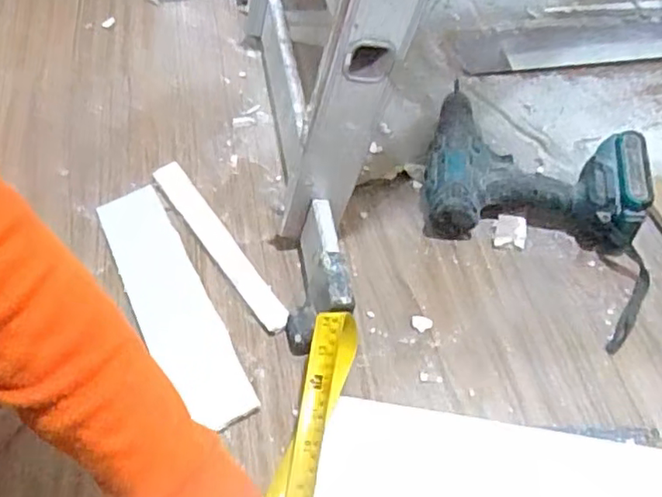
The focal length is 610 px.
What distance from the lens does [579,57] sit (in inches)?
32.58

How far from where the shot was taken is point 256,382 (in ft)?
1.854

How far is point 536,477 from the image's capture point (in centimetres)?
52.7

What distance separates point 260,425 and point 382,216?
0.266 metres

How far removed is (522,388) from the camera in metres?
0.558

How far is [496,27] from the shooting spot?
879 millimetres

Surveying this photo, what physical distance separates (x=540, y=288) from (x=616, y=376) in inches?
4.24

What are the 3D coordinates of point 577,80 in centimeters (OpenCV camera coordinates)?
(32.1, -22.0, 80.8)

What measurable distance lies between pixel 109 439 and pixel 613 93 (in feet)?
2.412

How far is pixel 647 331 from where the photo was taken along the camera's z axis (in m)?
0.593

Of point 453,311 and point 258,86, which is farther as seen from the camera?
point 258,86

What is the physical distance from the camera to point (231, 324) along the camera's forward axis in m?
0.601

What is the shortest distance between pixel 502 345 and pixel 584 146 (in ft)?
0.975

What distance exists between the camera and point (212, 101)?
80.2 cm

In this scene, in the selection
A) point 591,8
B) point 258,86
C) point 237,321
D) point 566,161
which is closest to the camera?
point 237,321

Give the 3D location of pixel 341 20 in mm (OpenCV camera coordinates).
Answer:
(8, -165, 442)

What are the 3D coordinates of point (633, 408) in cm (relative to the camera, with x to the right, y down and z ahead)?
(26.6, 14.1, 54.7)

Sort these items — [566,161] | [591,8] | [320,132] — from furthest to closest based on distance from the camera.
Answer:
[591,8] > [566,161] > [320,132]

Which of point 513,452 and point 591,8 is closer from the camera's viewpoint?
point 513,452

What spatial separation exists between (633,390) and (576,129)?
34.2 centimetres

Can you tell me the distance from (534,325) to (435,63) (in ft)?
1.332

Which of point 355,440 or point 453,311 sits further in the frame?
point 453,311

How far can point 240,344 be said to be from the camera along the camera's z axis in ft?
1.941
